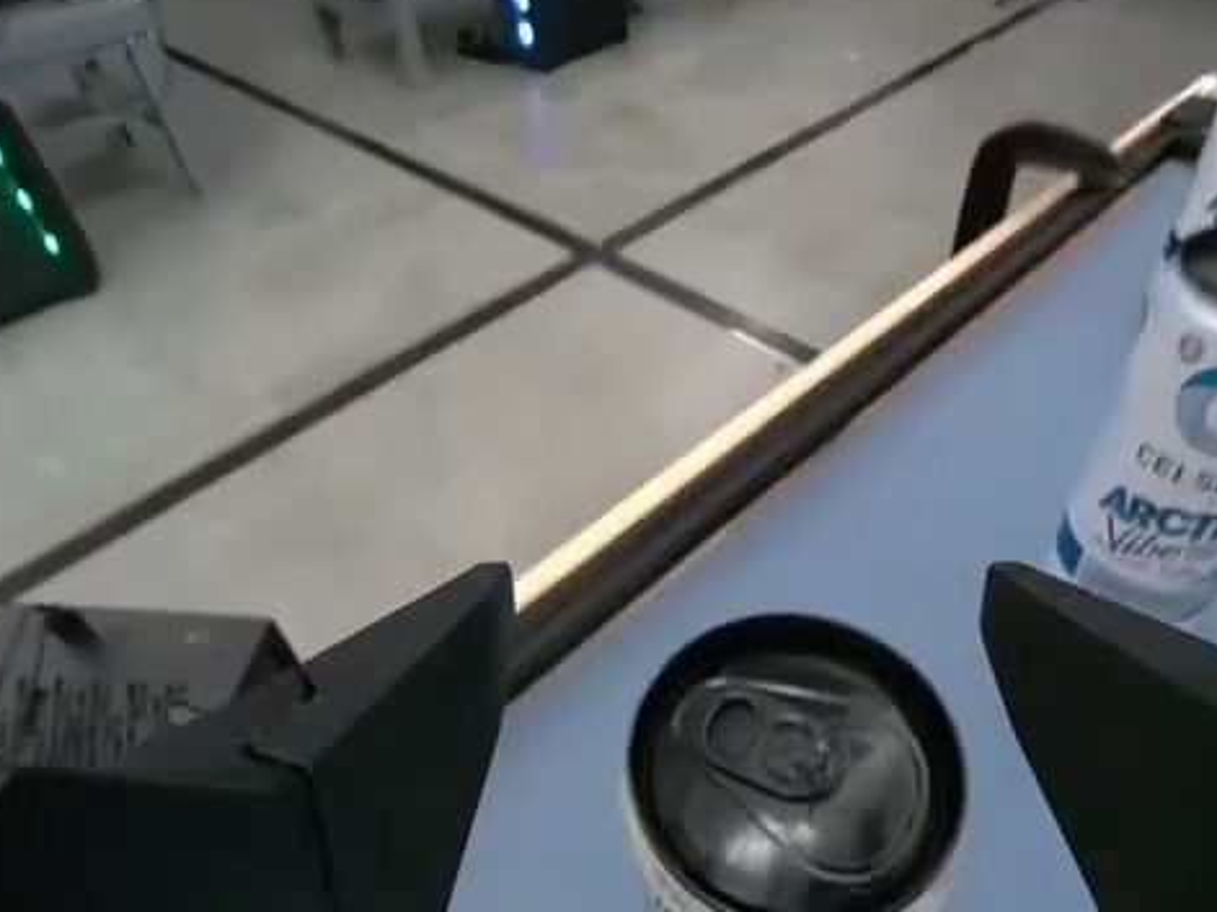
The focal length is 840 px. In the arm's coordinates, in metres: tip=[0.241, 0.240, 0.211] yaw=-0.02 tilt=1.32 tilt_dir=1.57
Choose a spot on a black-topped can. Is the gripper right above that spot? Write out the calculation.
Black-topped can: at (794, 768)
Where the gripper would land: (750, 805)
Error right in the picture ≈ 0.008 m
Error up in the picture ≈ 0.006 m
Picture right, in the arm's axes = (cos(yaw), sin(yaw)) = (cos(-0.02), sin(-0.02)) = (1.000, -0.020)
Picture up, in the arm's axes = (-sin(yaw), cos(yaw)) = (0.020, 1.000)
Move = error right × picture right + error up × picture up = 0.008 × (1.000, -0.020) + 0.006 × (0.020, 1.000) = (0.008, 0.006) m
New position = tip + move = (0.241, 0.240) + (0.008, 0.006) = (0.249, 0.246) m
Distance to move = √(0.008² + 0.006²) = 0.010 m
Lined up (within 0.02 m)? 0.010 < 0.02, so yes
